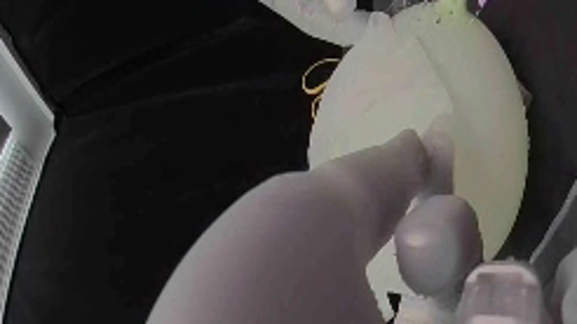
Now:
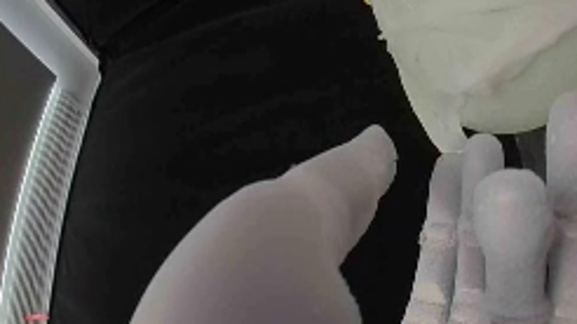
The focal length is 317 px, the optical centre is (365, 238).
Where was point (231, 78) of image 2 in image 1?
[183, 157]
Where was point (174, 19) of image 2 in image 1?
[131, 87]
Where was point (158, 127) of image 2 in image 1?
[109, 197]
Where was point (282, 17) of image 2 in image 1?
[235, 101]
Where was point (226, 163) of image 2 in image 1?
[175, 243]
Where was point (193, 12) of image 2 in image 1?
[149, 83]
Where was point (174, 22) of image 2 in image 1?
[131, 89]
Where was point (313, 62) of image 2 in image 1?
[262, 150]
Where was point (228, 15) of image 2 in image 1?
[183, 91]
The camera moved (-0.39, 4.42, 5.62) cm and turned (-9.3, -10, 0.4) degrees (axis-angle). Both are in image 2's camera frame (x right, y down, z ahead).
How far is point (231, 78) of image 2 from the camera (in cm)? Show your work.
In image 1: (183, 157)
Lens distortion: too large to triangulate
Depth: about 90.3 cm
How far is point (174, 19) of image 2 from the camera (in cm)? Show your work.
In image 1: (131, 87)
Lens distortion: too large to triangulate
Depth: about 100.7 cm
